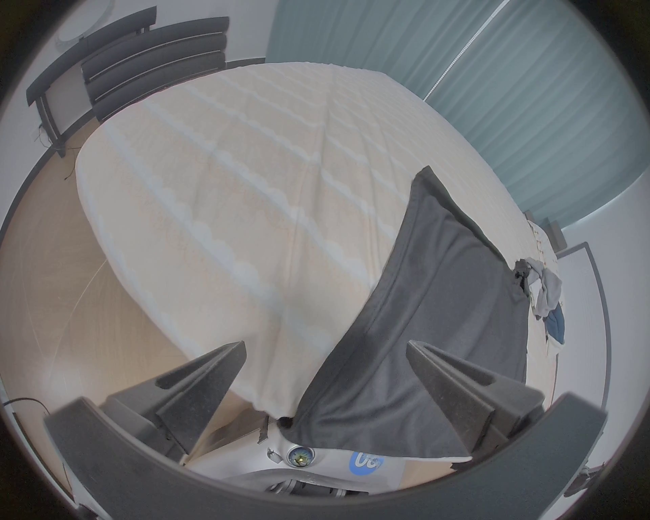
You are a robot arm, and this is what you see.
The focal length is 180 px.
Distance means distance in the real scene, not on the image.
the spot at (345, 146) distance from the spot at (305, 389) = 29.7 cm
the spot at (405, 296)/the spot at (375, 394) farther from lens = the spot at (405, 296)
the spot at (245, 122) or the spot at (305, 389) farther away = the spot at (245, 122)
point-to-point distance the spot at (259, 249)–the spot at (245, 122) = 19.0 cm
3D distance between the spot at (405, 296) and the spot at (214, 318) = 17.5 cm
